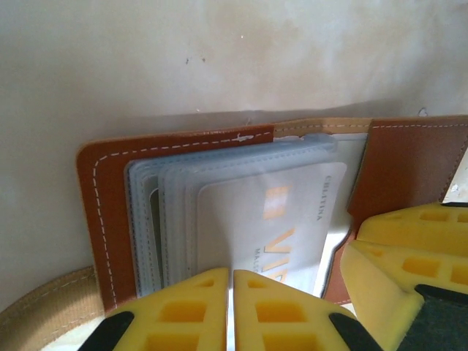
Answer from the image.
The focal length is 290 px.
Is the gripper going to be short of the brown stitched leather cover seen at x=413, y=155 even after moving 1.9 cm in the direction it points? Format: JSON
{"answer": true}
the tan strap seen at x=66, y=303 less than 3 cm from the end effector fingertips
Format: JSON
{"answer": false}
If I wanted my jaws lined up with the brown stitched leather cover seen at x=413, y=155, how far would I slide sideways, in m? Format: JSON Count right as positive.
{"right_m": 0.077}
